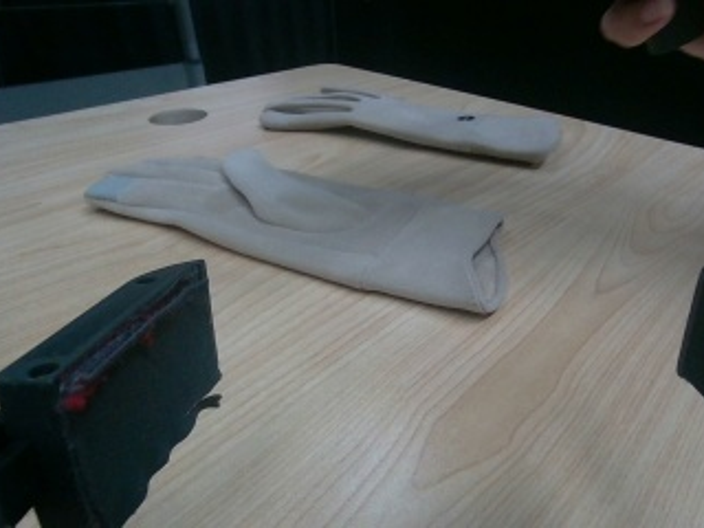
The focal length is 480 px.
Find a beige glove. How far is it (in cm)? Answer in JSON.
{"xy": [511, 137], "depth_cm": 35.4}
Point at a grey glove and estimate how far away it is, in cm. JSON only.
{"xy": [401, 245], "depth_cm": 25.3}
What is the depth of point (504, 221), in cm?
27.6
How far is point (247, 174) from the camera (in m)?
0.290
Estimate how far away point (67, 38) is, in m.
1.398
